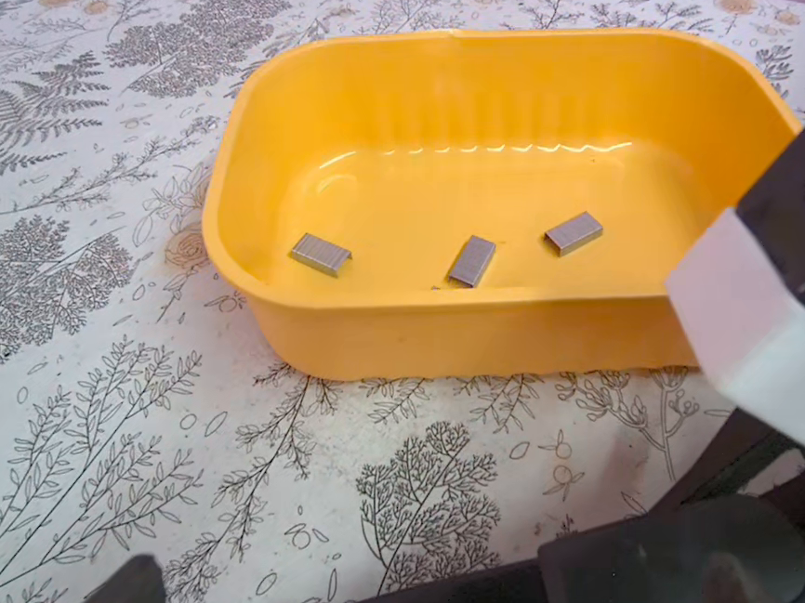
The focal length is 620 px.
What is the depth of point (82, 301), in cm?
29.1
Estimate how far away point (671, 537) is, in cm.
15.4
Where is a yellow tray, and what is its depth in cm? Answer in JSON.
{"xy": [403, 143], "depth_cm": 34.9}
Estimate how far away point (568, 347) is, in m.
0.24
